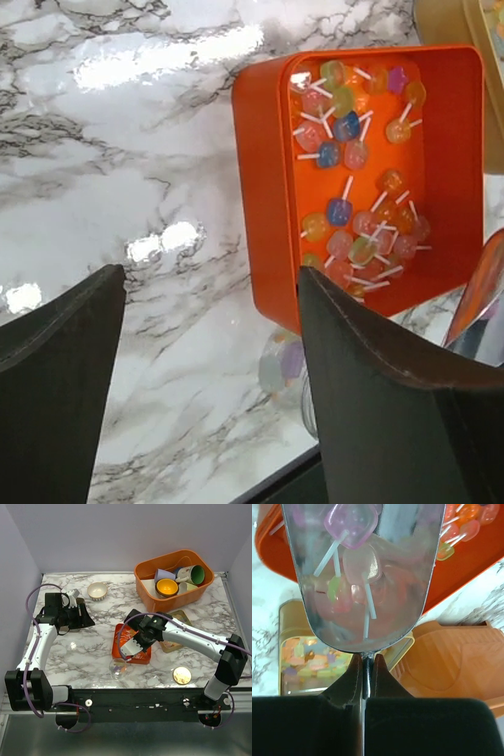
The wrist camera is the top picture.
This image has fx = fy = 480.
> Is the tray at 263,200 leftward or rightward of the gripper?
right
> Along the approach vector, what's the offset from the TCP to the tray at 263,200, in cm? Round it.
approximately 12 centimetres
